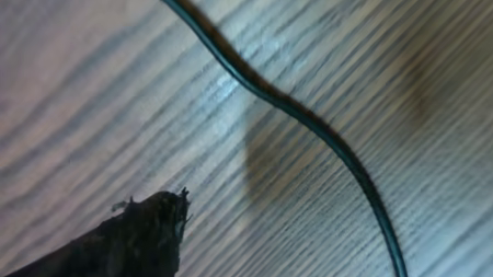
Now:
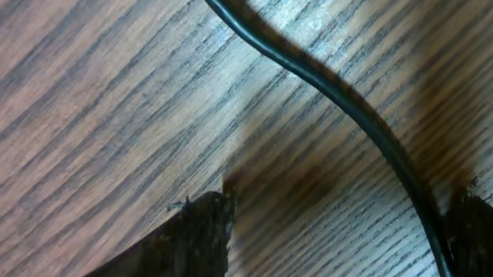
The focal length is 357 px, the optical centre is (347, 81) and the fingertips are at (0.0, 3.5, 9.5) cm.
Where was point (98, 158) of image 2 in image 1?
[132, 180]
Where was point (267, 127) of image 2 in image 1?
[260, 152]
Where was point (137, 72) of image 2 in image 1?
[165, 117]
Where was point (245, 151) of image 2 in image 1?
[243, 170]
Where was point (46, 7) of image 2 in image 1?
[101, 73]
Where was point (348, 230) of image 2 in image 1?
[318, 224]
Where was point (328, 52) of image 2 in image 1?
[301, 98]
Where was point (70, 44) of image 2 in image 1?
[117, 98]
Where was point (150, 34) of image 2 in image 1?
[175, 90]
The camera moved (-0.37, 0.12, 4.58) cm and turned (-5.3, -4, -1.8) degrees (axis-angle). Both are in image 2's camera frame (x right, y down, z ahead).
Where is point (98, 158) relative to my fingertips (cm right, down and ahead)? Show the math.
Same point in image 1: (132, 180)
Lens distortion: small
Corrected for the turn = (132, 180) rotated by (5.3, 4, 1.8) degrees = (166, 136)
Parallax in x = 166 - 98 = 68 px
Pixels from centre = 166 - 347 = -181 px
Depth = (focal length * move right - pixels from centre * move ahead) / parallax = (357 * (-0.37) - (-181) * 4.58) / 68 = (-132.09 - (-828.98)) / 68 = 696.89 / 68 = 10.2 cm
Right of the camera = (x - centre x) * depth / focal length = (98 - 347) * 10.2 / 357 = -7.1 cm
Down from the camera = (y - centre y) * depth / focal length = (158 - 81) * 10.2 / 357 = 2.2 cm
From the fingertips = (right, down, depth) - fingertips = (-7.1, 2.2, 10.2) - (0.0, 3.5, 9.5) = (-7.1, -1.3, 0.7) cm
Would closing now pinch that exact spot? no
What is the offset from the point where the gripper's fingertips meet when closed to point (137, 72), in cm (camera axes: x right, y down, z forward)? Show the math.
Same point in image 1: (165, 117)
Lens distortion: small
Corrected for the turn = (165, 117) rotated by (5.3, 4, 1.8) degrees = (196, 78)
Parallax in x = 196 - 137 = 59 px
Pixels from centre = 196 - 347 = -151 px
Depth = (focal length * move right - pixels from centre * move ahead) / parallax = (357 * (-0.37) - (-151) * 4.58) / 59 = (-132.09 - (-691.58)) / 59 = 559.49 / 59 = 9.5 cm
Right of the camera = (x - centre x) * depth / focal length = (137 - 347) * 9.5 / 357 = -5.6 cm
Down from the camera = (y - centre y) * depth / focal length = (72 - 81) * 9.5 / 357 = -0.2 cm
From the fingertips = (right, down, depth) - fingertips = (-5.6, -0.2, 9.5) - (0.0, 3.5, 9.5) = (-5.6, -3.7, 0.0) cm
Would closing now pinch that exact spot? no
